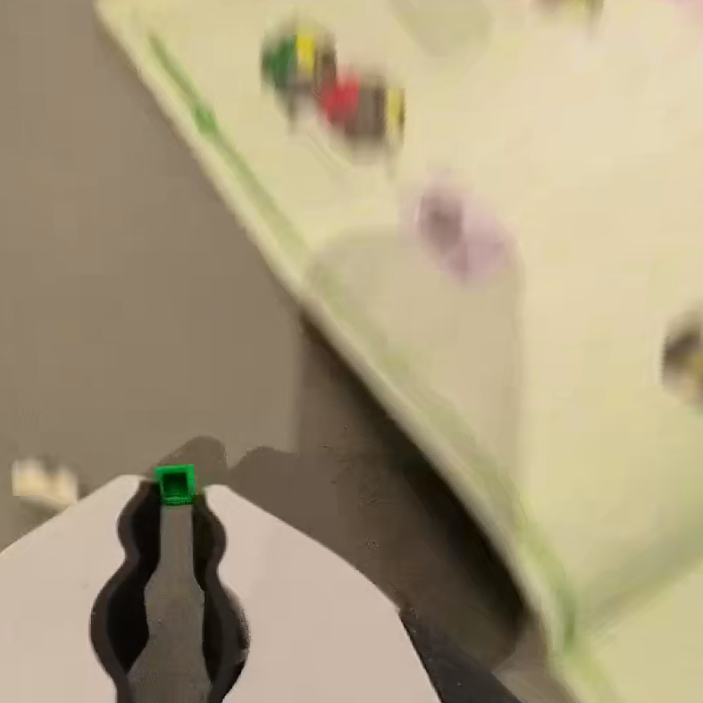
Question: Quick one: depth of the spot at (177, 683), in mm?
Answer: The spot at (177, 683) sits about 153 millimetres away.

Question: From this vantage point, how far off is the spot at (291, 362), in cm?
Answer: That's 18.2 centimetres.

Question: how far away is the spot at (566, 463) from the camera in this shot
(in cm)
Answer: I'd estimate 17.1 centimetres.

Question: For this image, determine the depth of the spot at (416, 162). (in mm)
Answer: About 200 millimetres.

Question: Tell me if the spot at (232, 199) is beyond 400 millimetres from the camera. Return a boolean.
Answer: false

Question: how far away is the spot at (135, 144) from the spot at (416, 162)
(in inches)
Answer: They're about 2.7 inches apart.

